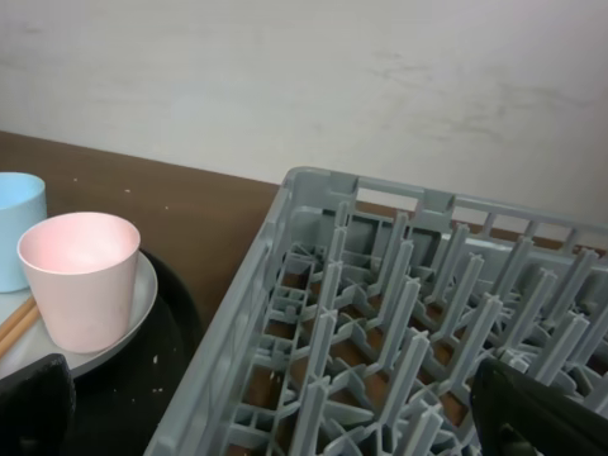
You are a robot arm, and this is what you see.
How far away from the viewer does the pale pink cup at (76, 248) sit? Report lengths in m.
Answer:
0.314 m
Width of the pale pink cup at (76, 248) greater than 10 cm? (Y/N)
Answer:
N
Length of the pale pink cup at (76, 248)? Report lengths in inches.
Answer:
4.0 in
